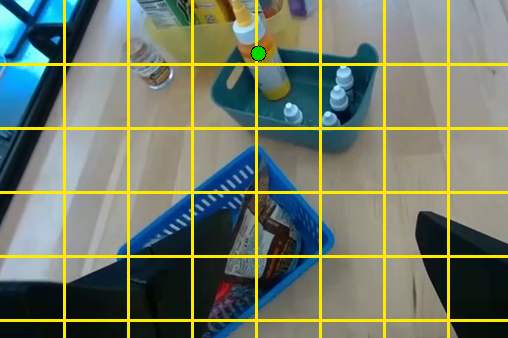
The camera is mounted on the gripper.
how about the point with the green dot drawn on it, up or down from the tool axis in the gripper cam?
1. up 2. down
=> 1. up
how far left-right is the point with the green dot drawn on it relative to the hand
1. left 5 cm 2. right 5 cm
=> 1. left 5 cm
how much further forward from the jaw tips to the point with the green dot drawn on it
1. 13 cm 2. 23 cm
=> 2. 23 cm
